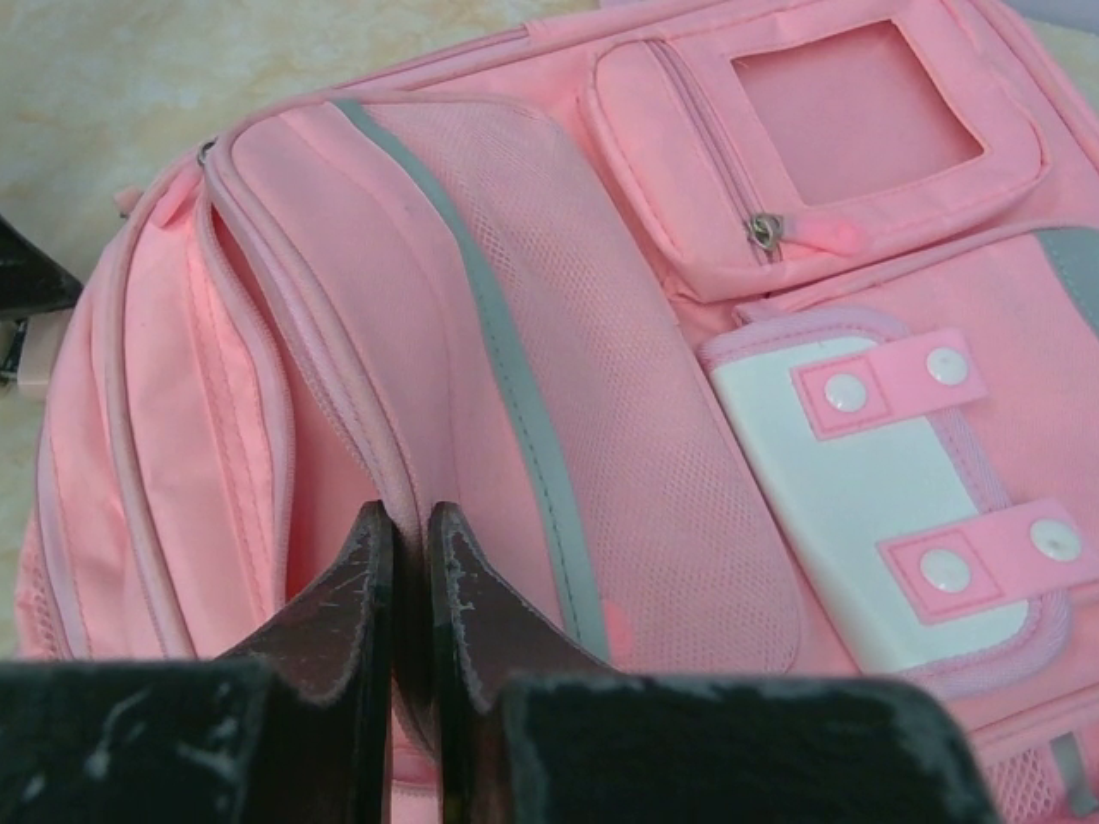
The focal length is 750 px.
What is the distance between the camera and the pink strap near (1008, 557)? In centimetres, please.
20.8 centimetres.
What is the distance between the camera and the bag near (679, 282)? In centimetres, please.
25.7 centimetres.
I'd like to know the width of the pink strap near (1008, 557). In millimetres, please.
25 millimetres.
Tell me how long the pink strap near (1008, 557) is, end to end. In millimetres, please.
54 millimetres.
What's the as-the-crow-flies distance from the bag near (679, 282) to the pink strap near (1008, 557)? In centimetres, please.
12.7 centimetres.
